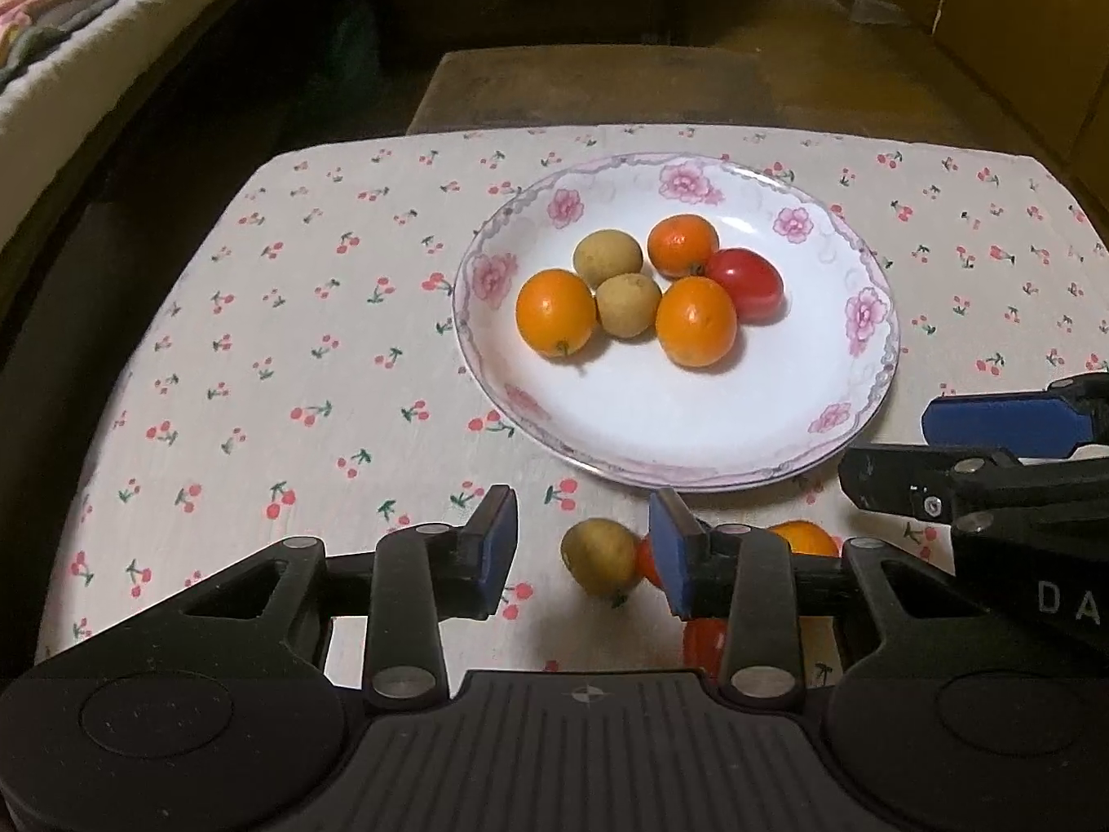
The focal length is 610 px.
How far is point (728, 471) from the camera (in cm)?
20.6
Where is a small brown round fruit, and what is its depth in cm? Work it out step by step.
Pixel: (627, 298)
Endpoints: (625, 274), (635, 337)
Span in the image = √((635 − 625)² + (337 − 274)²) = 64 px
True span ≈ 2.7 cm
Depth = focal length × true span ÷ span in the image = 610 × 2.7 ÷ 64 = 25.7 cm
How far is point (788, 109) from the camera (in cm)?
90.7
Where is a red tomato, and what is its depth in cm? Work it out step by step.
Pixel: (744, 272)
Endpoints: (722, 249), (774, 315)
Span in the image = √((774 − 722)² + (315 − 249)²) = 84 px
True span ≈ 3.7 cm
Depth = focal length × true span ÷ span in the image = 610 × 3.7 ÷ 84 = 26.9 cm
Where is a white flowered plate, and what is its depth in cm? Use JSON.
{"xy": [803, 379], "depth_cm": 25.1}
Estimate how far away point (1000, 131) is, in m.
0.792
